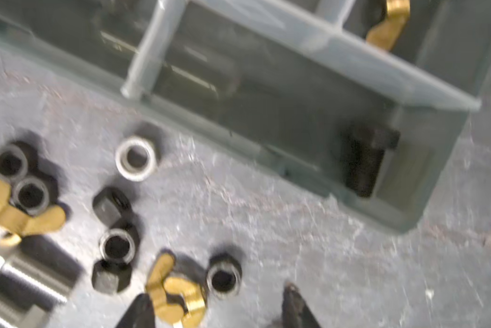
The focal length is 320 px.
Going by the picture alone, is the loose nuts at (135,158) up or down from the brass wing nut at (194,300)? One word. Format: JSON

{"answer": "up"}

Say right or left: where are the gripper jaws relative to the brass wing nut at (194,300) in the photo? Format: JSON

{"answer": "right"}

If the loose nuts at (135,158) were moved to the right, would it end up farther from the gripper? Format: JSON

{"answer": false}

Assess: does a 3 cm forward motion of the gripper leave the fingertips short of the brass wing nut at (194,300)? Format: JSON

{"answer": true}

